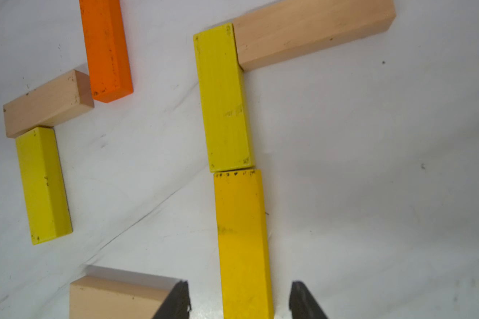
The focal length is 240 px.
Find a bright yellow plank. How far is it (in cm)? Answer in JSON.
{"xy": [224, 109], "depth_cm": 15.5}
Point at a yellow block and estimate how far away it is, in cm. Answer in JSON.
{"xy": [36, 144], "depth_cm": 20.4}
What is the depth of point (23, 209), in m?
0.226
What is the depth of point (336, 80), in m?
0.149
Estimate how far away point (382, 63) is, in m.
0.142
